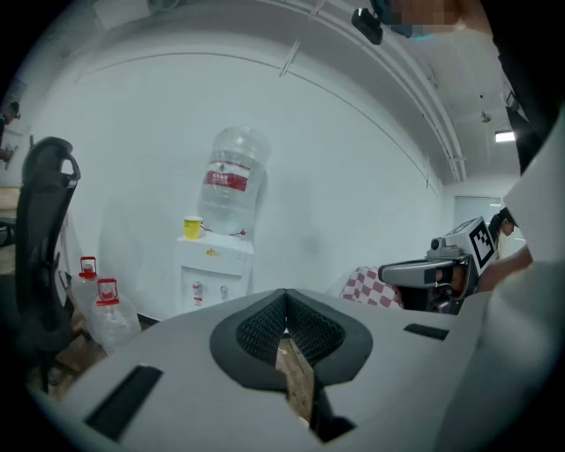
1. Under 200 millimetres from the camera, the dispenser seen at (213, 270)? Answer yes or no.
No
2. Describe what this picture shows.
A fisheye view from a gripper shows a white-walled room with a water dispenser topped by a large clear bottle, a yellow cup, a black chair on the left, and another device with a black-and-white marker on the right.
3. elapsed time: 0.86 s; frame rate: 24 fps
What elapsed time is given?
0.86 s
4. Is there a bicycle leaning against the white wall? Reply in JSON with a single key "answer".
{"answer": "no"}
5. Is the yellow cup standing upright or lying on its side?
The yellow cup is standing upright.
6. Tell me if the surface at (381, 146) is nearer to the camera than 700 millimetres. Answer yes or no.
No
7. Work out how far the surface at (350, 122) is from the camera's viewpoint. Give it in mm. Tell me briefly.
Close to 891 millimetres.
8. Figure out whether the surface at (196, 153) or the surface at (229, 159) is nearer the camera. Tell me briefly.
Should be the surface at (229, 159).
